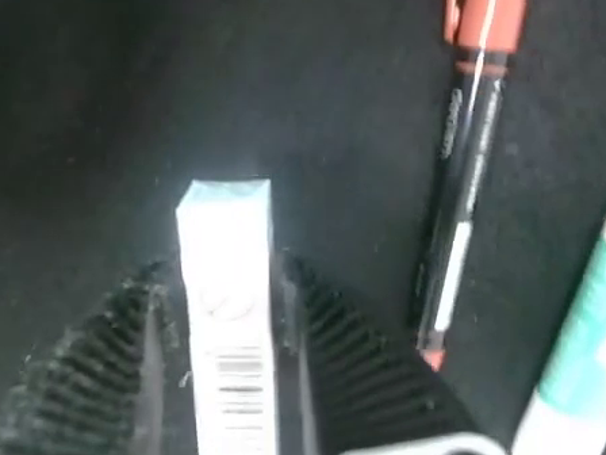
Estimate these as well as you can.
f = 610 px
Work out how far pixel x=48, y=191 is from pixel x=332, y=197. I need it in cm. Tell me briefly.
Somewhere around 6.6 cm.
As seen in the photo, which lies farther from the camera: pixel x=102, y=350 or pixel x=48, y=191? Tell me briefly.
Farther: pixel x=48, y=191
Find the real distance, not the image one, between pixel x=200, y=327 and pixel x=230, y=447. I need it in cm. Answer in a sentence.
That's roughly 3.4 cm.
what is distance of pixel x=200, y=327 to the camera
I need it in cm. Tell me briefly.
Roughly 12.7 cm.
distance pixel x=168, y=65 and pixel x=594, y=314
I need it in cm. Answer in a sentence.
It comes to 11.6 cm.
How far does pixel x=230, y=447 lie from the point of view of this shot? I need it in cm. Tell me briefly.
Approximately 14.3 cm.
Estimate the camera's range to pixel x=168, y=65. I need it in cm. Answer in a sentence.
The camera is 13.1 cm from pixel x=168, y=65.
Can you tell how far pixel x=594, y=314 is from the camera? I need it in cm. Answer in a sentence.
It's about 15.4 cm away.
